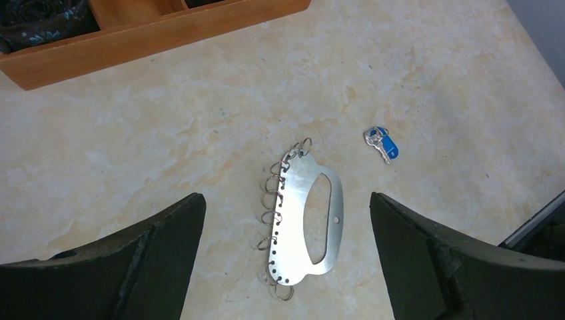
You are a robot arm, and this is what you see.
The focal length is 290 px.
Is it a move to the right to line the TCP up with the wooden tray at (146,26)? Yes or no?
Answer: No
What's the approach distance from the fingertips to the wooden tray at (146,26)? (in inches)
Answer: 8.0
